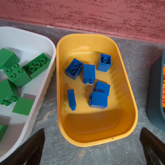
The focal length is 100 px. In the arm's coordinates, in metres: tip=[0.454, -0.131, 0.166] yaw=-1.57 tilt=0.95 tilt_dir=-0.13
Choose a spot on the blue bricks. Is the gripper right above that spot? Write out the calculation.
Blue bricks: pixel (88, 73)
Going straight down, the gripper lands at: (80, 132)
Error right in the image ~ 0.012 m
Error up in the image ~ 0.128 m
Image right, in the arm's axes = (cos(yaw), sin(yaw)) = (cos(-1.57), sin(-1.57)) = (0.001, -1.000)
Image up, in the arm's axes = (-sin(yaw), cos(yaw)) = (1.000, 0.001)
Move = error right * image right + error up * image up = 0.012 * (0.001, -1.000) + 0.128 * (1.000, 0.001) = (0.128, -0.012) m
New position = tip + move = (0.454, -0.131) + (0.128, -0.012) = (0.582, -0.143) m
Length of the move = sqrt(0.128**2 + (-0.012)**2) = 0.129 m
Lined up (within 0.02 m)? 0.129 >= 0.02, so no
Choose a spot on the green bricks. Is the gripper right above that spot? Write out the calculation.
Green bricks: pixel (4, 90)
Going straight down, the gripper lands at: (80, 132)
Error right in the image ~ -0.167 m
Error up in the image ~ 0.076 m
Image right, in the arm's axes = (cos(yaw), sin(yaw)) = (cos(-1.57), sin(-1.57)) = (0.001, -1.000)
Image up, in the arm's axes = (-sin(yaw), cos(yaw)) = (1.000, 0.001)
Move = error right * image right + error up * image up = -0.167 * (0.001, -1.000) + 0.076 * (1.000, 0.001) = (0.076, 0.167) m
New position = tip + move = (0.454, -0.131) + (0.076, 0.167) = (0.530, 0.036) m
Length of the move = sqrt(0.076**2 + 0.167**2) = 0.183 m
Lined up (within 0.02 m)? 0.183 >= 0.02, so no
